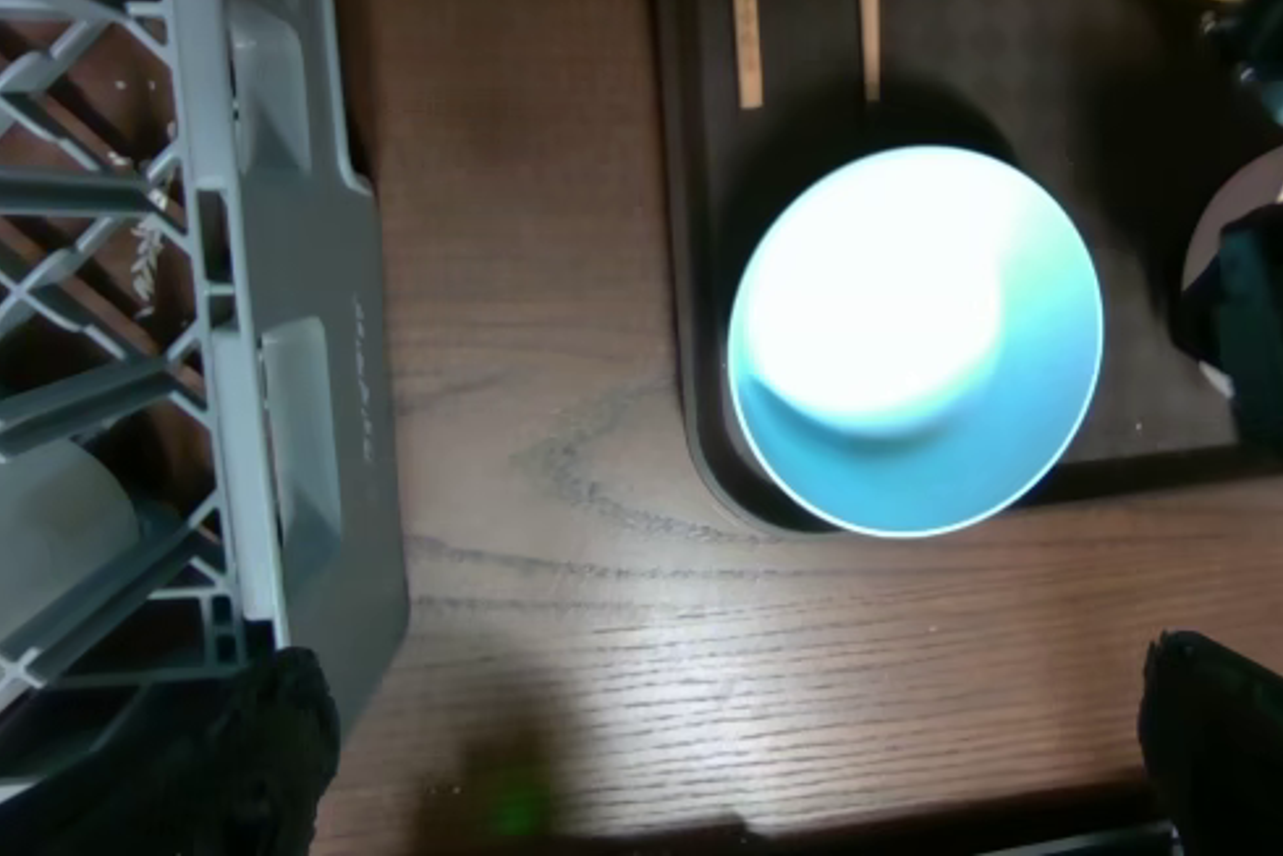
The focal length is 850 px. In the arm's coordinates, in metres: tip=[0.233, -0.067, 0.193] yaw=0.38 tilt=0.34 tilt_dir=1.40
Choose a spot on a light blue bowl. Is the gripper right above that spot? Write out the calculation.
Light blue bowl: at (902, 451)
Going straight down, the gripper lands at: (610, 387)
Error right in the picture ≈ 0.102 m
Error up in the picture ≈ -0.022 m
Picture right, in the arm's axes = (cos(yaw), sin(yaw)) = (cos(0.38), sin(0.38)) = (0.929, 0.371)
Picture up, in the arm's axes = (-sin(yaw), cos(yaw)) = (-0.371, 0.929)
Move = error right * picture right + error up * picture up = 0.102 * (0.929, 0.371) + (-0.022) * (-0.371, 0.929) = (0.103, 0.017) m
New position = tip + move = (0.233, -0.067) + (0.103, 0.017) = (0.336, -0.050) m
Length of the move = sqrt(0.103^2 + 0.017^2) = 0.104 m
Lined up (within 0.02 m)? 0.104 >= 0.02, so no
